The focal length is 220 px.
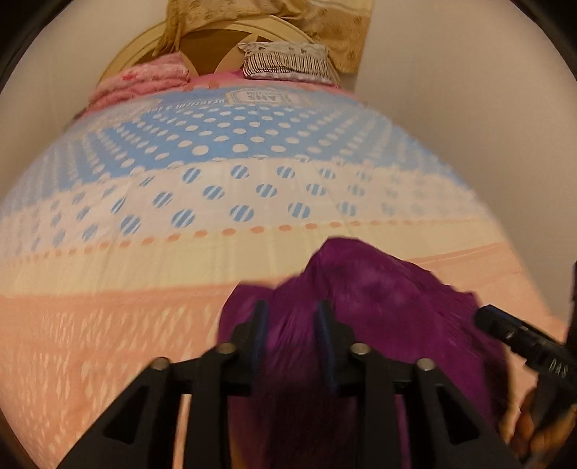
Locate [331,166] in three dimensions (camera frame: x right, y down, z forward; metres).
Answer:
(0.071, -0.149, 0.372)

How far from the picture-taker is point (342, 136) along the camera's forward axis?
1.609ft

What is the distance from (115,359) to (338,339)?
0.18 metres

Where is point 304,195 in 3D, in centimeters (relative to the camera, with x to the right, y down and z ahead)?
(1.7, -7.6, 30.2)

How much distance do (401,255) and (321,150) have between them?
0.897 feet

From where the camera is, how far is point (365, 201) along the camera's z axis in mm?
319

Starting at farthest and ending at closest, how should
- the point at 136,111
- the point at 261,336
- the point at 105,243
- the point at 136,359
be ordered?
1. the point at 136,111
2. the point at 105,243
3. the point at 136,359
4. the point at 261,336

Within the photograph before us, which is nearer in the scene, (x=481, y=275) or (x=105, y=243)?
(x=105, y=243)

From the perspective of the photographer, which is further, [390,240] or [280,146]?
[280,146]

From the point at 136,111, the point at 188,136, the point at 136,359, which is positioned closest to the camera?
the point at 136,359

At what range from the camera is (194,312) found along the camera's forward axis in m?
0.17

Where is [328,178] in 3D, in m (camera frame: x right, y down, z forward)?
(0.059, -0.116, 0.343)

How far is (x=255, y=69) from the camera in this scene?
36.63 inches

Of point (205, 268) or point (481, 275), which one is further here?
point (481, 275)

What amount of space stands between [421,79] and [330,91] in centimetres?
107.1

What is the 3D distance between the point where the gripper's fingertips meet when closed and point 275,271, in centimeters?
8.6

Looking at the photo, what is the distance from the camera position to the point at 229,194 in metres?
0.28

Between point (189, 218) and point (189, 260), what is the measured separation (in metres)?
0.06

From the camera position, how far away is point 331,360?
0.07 m

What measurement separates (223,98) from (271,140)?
1.355ft

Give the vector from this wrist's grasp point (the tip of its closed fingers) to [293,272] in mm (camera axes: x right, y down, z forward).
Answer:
(2, -13, 85)

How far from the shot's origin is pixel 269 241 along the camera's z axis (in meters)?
0.24

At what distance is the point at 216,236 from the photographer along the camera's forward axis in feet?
0.76

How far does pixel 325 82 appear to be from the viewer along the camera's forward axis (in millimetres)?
1052

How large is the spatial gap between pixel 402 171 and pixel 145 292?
0.51m

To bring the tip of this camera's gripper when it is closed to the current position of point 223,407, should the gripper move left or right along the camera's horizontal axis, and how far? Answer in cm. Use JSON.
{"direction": "left", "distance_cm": 1.9}

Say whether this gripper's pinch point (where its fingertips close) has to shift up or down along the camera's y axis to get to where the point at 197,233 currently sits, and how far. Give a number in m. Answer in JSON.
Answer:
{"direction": "up", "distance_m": 0.053}
